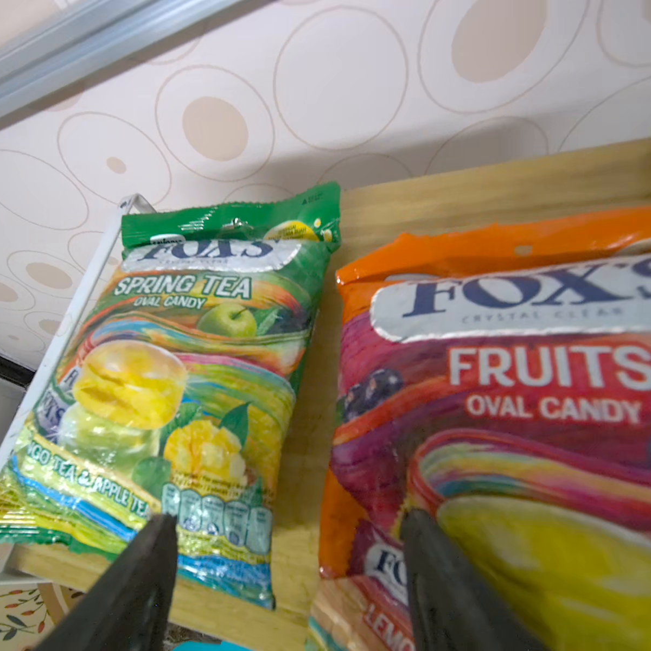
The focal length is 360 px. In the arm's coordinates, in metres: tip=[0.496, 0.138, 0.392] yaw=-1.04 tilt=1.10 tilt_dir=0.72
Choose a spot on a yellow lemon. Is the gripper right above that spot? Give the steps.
Yellow lemon: at (599, 591)
Going straight down, the gripper lands at: (310, 538)
Gap right in the image ≈ 0.066 m
Gap up in the image ≈ -0.012 m
Image right, in the arm's axes = (cos(yaw), sin(yaw)) = (cos(-1.04), sin(-1.04)) = (0.506, -0.862)
Image up, in the arm's axes = (-sin(yaw), cos(yaw)) = (0.862, 0.506)
Move = gap right · image right + gap up · image up = 0.066 · (0.506, -0.862) + (-0.012) · (0.862, 0.506) = (0.023, -0.063) m
Target = tip + move = (0.496, 0.138) + (0.023, -0.063) = (0.519, 0.075) m
Distance to move = √(0.023² + (-0.063)²) = 0.067 m
Lined up (within 0.02 m)? 0.067 ≥ 0.02, so no
